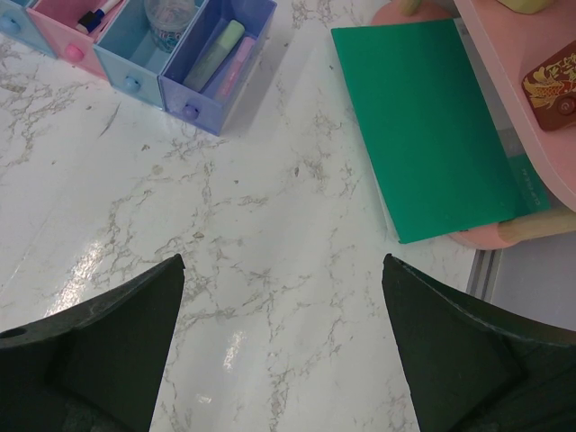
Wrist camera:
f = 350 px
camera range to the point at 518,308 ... 0.467 m
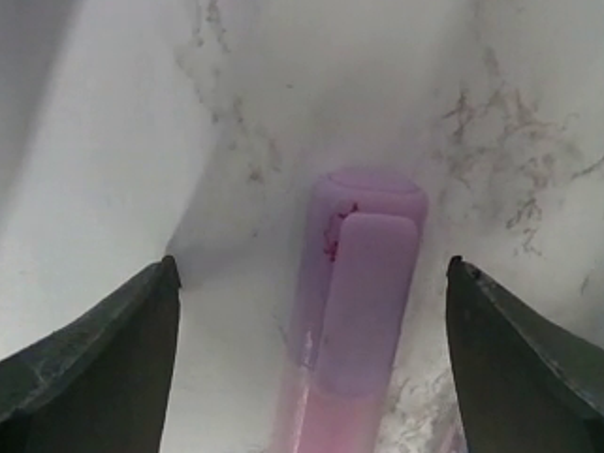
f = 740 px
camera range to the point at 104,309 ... 0.119 m
